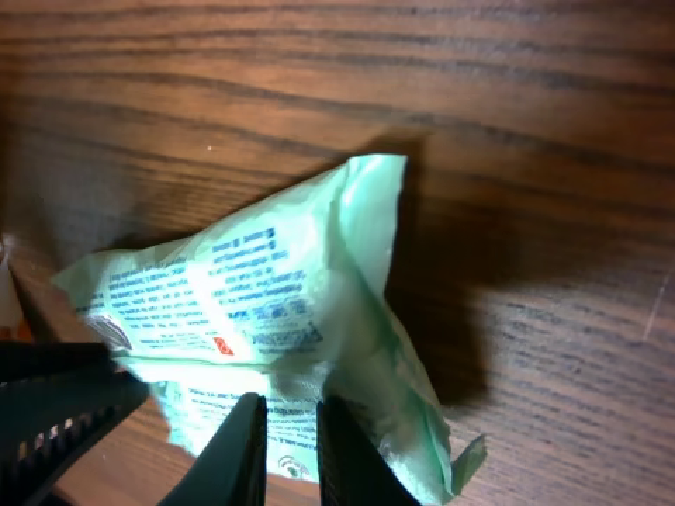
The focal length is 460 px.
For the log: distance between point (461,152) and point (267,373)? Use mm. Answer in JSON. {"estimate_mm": 60}
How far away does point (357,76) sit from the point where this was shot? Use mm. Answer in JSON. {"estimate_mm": 81}
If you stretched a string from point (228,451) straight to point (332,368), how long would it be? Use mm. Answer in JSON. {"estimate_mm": 29}
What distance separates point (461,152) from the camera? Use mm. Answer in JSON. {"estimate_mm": 81}
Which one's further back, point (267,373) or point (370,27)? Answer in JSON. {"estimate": "point (267,373)"}
